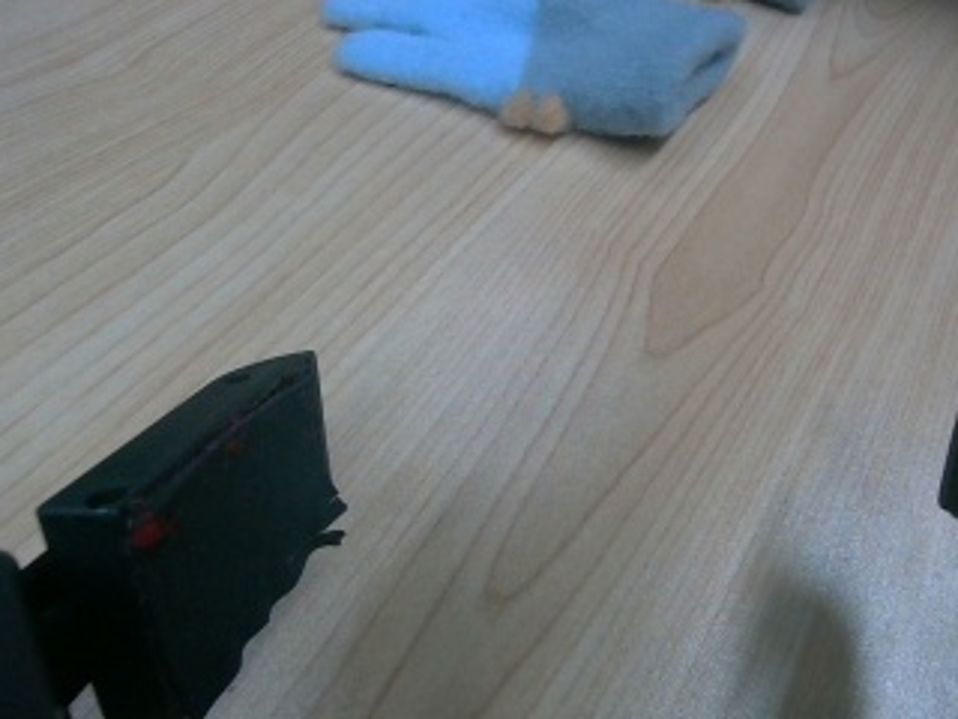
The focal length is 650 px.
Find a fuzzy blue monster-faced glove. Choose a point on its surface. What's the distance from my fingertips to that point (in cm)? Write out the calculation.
Where the fingertips would meet: at (630, 403), depth ≈ 11.4 cm
Fuzzy blue monster-faced glove: at (594, 67), depth ≈ 17.1 cm
Ahead = object depth - fingertip depth = 17.1 - 11.4 = 5.7 cm
Right of the fingertips ≈ -0.4 cm
Down from the fingertips ≈ -8.5 cm
Total distance = sqrt(ahead^2 + right^2 + down^2) = sqrt(5.7^2 + (-0.4)^2 + (-8.5)^2) = 10.2 cm
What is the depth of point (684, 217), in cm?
16.3
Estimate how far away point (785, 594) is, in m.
0.109
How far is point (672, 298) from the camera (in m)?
0.147
